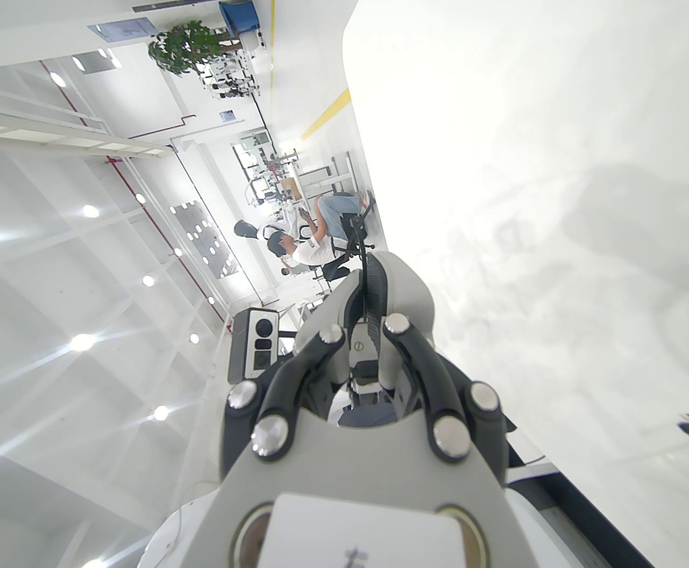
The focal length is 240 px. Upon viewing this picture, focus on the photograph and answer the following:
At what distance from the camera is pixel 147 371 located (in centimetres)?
408.2

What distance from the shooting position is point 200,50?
3904 mm

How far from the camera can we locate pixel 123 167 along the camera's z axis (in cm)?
525.9

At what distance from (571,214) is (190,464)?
6.088 meters

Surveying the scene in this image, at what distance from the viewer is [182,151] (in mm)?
5645

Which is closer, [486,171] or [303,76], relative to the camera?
[486,171]

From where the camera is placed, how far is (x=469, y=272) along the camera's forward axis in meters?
0.308

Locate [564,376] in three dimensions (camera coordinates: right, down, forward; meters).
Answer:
(0.191, 0.106, 0.230)

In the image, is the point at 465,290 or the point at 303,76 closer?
the point at 465,290

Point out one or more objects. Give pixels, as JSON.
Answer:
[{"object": "strap", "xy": [364, 256]}]

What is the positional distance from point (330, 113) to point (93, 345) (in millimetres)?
4678

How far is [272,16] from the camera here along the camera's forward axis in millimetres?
3152

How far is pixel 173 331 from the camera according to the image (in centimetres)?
489.0

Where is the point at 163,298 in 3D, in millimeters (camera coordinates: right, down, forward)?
(-4174, 675, 4964)

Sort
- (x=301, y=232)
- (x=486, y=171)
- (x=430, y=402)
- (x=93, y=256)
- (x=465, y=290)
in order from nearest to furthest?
(x=430, y=402), (x=486, y=171), (x=465, y=290), (x=301, y=232), (x=93, y=256)

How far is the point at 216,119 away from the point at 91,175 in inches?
103.93

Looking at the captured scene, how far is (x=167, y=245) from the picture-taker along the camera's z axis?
5.671 m
